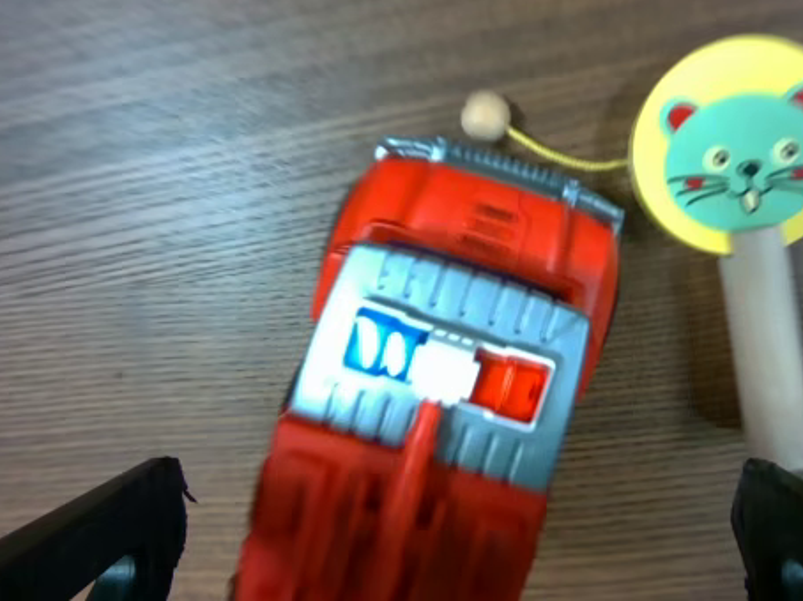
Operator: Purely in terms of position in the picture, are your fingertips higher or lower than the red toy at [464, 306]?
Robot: lower
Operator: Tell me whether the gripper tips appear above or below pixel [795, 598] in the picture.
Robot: above
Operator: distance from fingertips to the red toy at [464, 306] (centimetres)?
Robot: roughly 3.3 centimeters
